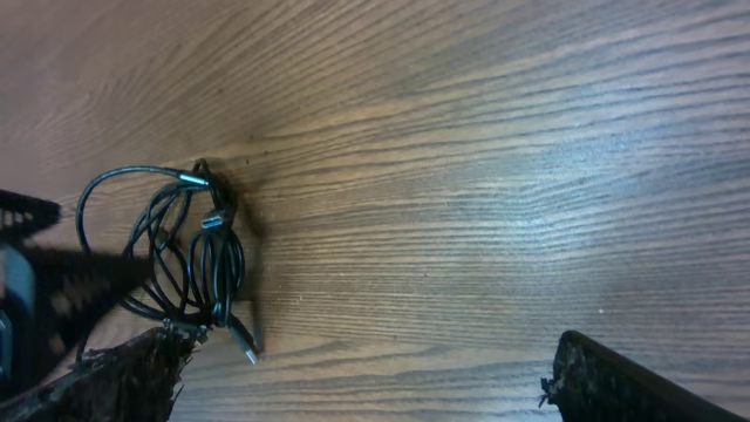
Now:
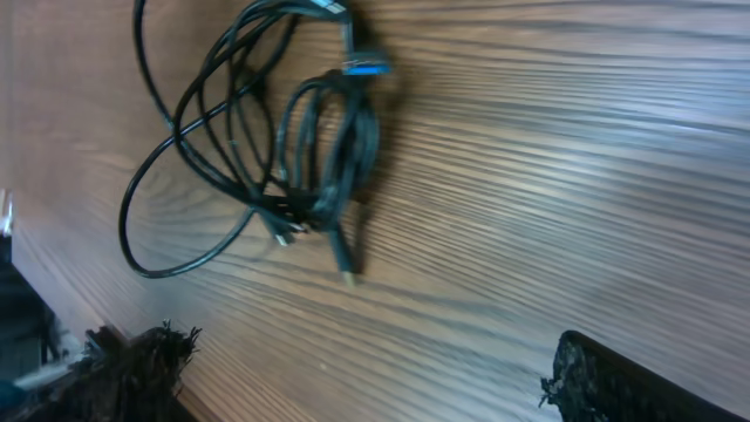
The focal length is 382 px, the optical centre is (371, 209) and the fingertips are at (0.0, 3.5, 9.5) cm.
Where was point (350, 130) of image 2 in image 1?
[225, 256]
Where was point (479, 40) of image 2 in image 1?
[291, 185]
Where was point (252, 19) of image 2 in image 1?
[161, 199]
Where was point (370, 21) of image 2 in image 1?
[232, 186]
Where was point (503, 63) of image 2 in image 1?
[305, 195]
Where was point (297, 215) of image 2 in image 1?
[207, 320]
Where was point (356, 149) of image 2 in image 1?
[232, 267]
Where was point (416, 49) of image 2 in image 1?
[262, 197]
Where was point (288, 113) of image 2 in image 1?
[192, 254]
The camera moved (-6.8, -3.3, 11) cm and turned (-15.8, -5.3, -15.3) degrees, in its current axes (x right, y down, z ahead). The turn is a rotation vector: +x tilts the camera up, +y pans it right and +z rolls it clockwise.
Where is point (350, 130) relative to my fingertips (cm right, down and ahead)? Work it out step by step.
Same point in image 1: (225, 256)
Lens distortion: small
Corrected for the turn = (225, 256) rotated by (15.8, 5.3, 15.3) degrees = (269, 116)
Shift in x = 269 − 350 = -81 px
Pixels from centre = 269 − 371 = -102 px
Depth = (focal length × move right − pixels from centre × move ahead) / shift = (382 × (-6.8) − (-102) × 11) / (-81) = (-2597.6 − (-1122)) / (-81) = -1475.6 / (-81) = 18.2 cm
Right of the camera = (x − centre x) × depth / focal length = (350 − 371) × 18.2 / 382 = -1.0 cm
Down from the camera = (y − centre y) × depth / focal length = (130 − 209) × 18.2 / 382 = -3.8 cm
Offset = (right, down, depth) − fingertips = (-1.0, -3.8, 18.2) − (0.0, 3.5, 9.5) = (-1.0, -7.3, 8.7) cm
Between the fingers? no
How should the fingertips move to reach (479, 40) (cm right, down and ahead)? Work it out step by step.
Same point in image 1: (291, 185)
Lens distortion: small
Corrected for the turn = (291, 185) rotated by (15.8, 5.3, 15.3) degrees = (347, 60)
Shift in x = 347 − 479 = -132 px
Pixels from centre = 347 − 371 = -24 px
Depth = (focal length × move right − pixels from centre × move ahead) / shift = (382 × (-6.8) − (-24) × 11) / (-132) = (-2597.6 − (-264)) / (-132) = -2333.6 / (-132) = 17.7 cm
Right of the camera = (x − centre x) × depth / focal length = (479 − 371) × 17.7 / 382 = 5.0 cm
Down from the camera = (y − centre y) × depth / focal length = (40 − 209) × 17.7 / 382 = -7.8 cm
Offset = (right, down, depth) − fingertips = (5.0, -7.8, 17.7) − (0.0, 3.5, 9.5) = (5.0, -11.3, 8.2) cm
Between the fingers? no
